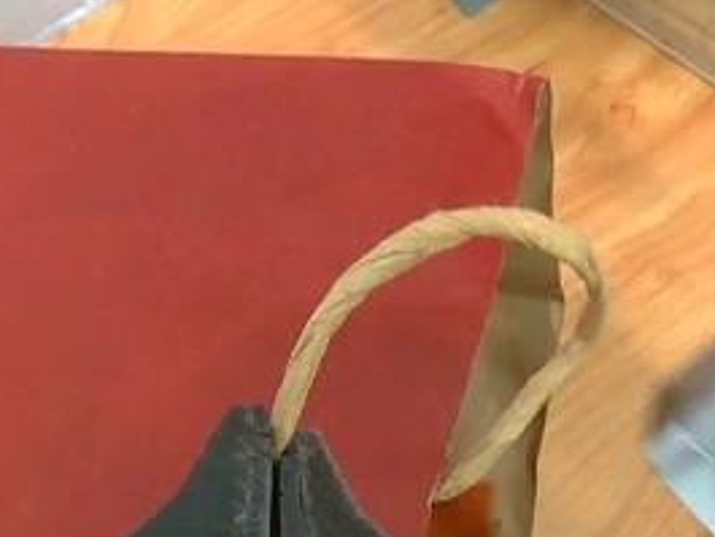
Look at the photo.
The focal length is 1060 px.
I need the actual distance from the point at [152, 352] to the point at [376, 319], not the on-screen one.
About 0.056 m.
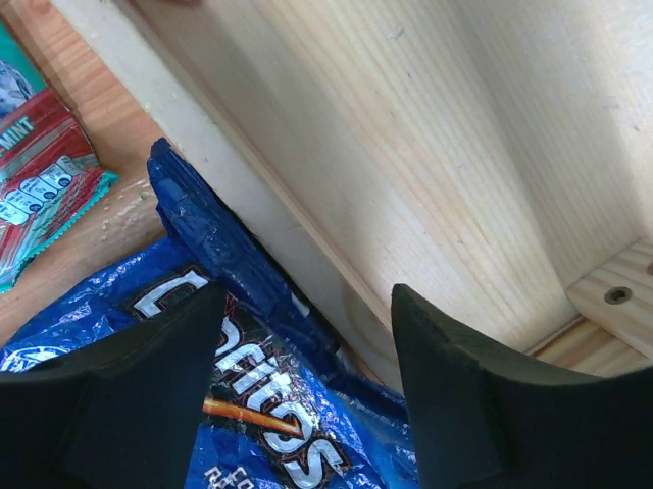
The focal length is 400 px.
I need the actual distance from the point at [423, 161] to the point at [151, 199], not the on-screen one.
About 0.131 m.
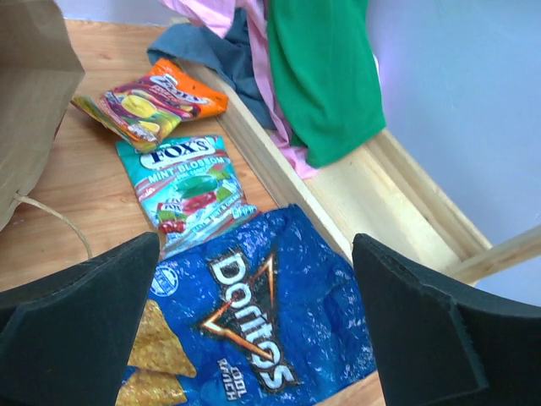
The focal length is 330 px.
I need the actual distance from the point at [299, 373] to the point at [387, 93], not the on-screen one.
About 0.521 m.
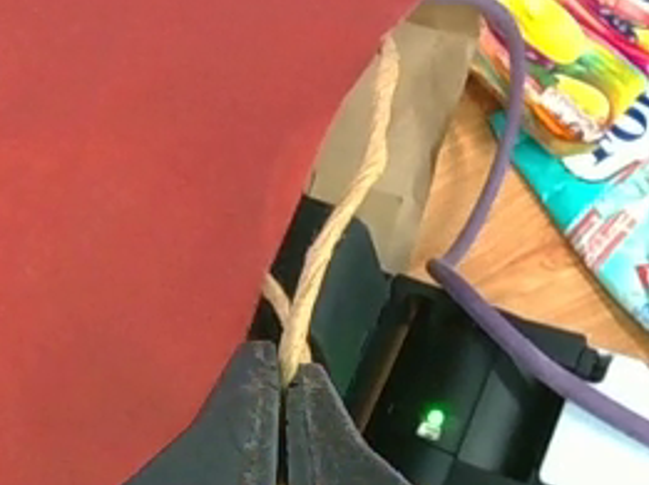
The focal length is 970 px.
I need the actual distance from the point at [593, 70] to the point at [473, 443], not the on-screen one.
About 0.255 m.
